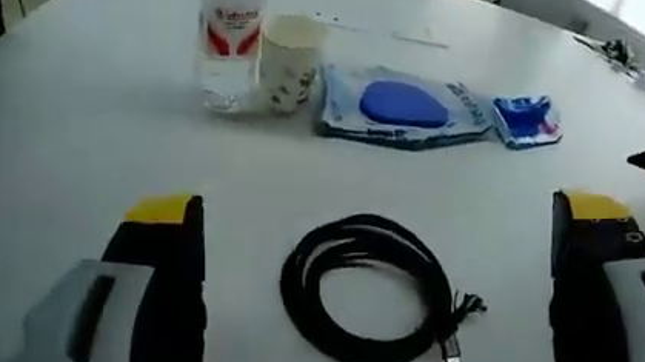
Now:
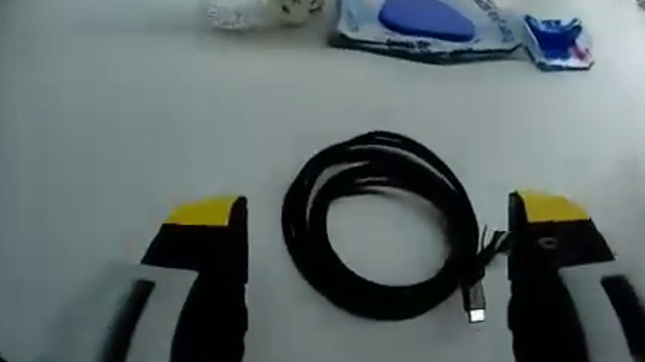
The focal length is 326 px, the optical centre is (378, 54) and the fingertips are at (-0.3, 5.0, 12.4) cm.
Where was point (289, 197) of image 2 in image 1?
[286, 268]
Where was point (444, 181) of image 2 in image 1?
[420, 255]
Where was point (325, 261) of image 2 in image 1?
[319, 320]
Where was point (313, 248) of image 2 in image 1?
[308, 310]
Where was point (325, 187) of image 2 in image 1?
[317, 260]
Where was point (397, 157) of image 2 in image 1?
[380, 236]
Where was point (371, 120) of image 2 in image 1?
[355, 205]
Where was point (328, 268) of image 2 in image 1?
[321, 326]
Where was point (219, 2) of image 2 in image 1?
[215, 88]
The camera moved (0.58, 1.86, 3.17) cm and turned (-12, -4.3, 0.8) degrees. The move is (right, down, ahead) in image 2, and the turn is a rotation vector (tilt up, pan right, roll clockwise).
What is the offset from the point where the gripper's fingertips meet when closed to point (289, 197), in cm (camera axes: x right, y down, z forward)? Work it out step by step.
In image 1: (286, 268)
Lens distortion: too large to triangulate
Depth by eye ≈ 15.7 cm
Right of the camera ≈ -4.7 cm
Down from the camera ≈ 7.6 cm
From the fingertips = (right, down, depth) - fingertips = (-4.7, 7.6, 15.7) - (-0.3, 5.0, 12.4) = (-4.4, 2.6, 3.3) cm
Between the fingers? no
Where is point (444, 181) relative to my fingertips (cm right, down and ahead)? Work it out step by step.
In image 1: (420, 255)
Lens distortion: too large to triangulate
Depth by eye ≈ 18.8 cm
Right of the camera ≈ 4.1 cm
Down from the camera ≈ 7.8 cm
From the fingertips = (right, down, depth) - fingertips = (4.1, 7.8, 18.8) - (-0.3, 5.0, 12.4) = (4.4, 2.8, 6.4) cm
Between the fingers? no
